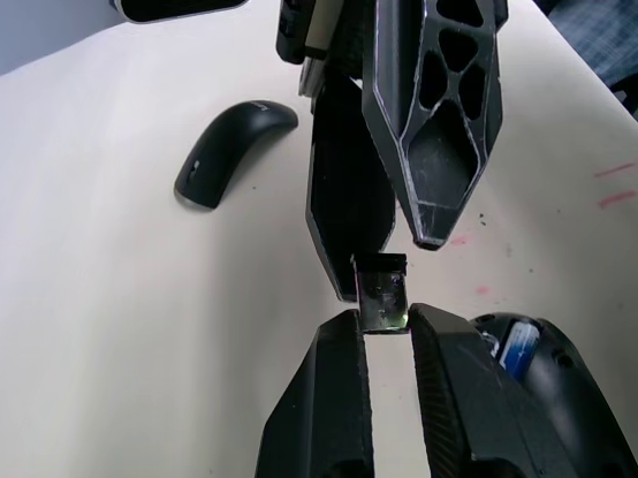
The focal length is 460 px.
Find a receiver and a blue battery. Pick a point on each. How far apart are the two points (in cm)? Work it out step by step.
Receiver: pixel (380, 295), depth ≈ 9.9 cm
Blue battery: pixel (519, 344), depth ≈ 19.6 cm
Gap in the image plane ≈ 7.2 cm
Depth gap = 19.6 − 9.9 = 9.7 cm
Straight-line distance = √(gap in the image plane² + depth gap²) = √(7.2² + 9.7²) = 12.1 cm
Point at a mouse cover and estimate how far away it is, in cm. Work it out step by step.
Pixel: (234, 149)
Opposite edges: (182, 196), (275, 102)
Size in the image = √((275 − 182)² + (196 − 102)²) = 132 px
True size ≈ 10.6 cm
Depth = focal length × true size / size in the image = 460 × 10.6 / 132 = 36.9 cm
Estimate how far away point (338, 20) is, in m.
0.124
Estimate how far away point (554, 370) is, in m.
0.184
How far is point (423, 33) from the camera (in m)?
0.082
